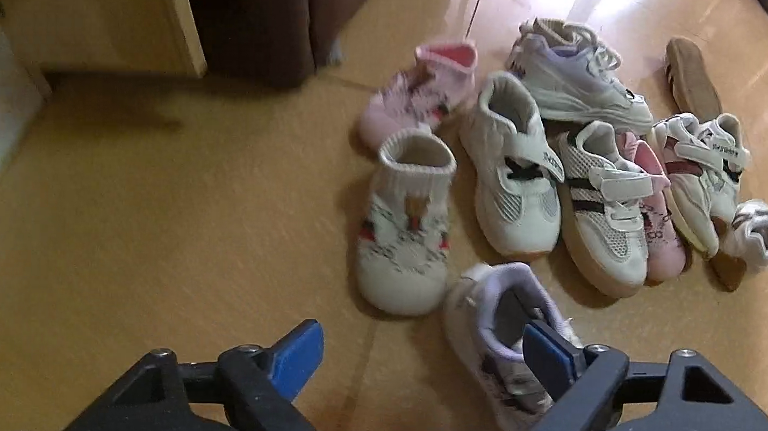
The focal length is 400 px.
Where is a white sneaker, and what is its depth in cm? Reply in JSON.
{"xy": [502, 137], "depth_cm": 30.6}
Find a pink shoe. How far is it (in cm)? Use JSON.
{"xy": [419, 96], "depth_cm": 34.2}
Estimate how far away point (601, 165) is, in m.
0.31
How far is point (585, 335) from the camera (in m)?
0.32
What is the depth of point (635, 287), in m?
0.30
